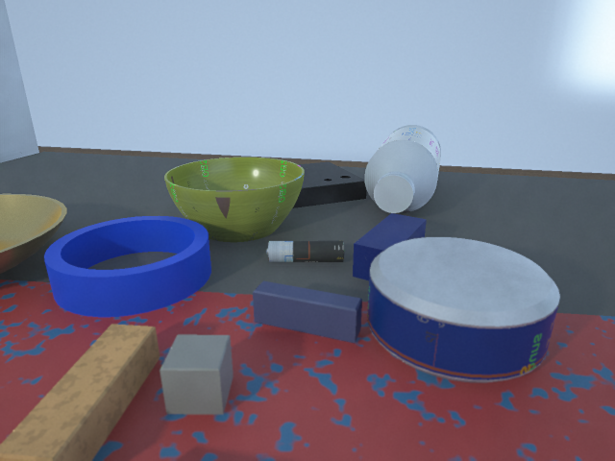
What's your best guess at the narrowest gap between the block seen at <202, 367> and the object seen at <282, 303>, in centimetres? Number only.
4
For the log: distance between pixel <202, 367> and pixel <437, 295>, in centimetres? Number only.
10
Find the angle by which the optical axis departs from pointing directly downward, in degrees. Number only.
68
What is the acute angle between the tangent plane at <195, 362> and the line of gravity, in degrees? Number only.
90
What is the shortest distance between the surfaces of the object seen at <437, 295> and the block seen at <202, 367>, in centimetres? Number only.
7
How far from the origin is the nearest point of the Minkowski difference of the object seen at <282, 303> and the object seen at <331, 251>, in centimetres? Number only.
6
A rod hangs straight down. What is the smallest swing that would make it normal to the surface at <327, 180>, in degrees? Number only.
1
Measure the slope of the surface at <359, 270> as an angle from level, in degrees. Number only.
90
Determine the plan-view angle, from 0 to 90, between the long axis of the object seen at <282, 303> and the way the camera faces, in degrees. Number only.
70
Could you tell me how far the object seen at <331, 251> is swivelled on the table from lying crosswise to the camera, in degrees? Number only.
0
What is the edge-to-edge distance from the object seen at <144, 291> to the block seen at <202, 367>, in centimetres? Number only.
6
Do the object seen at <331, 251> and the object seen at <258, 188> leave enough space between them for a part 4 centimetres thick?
no
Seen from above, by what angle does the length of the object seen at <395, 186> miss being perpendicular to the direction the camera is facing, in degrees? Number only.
73
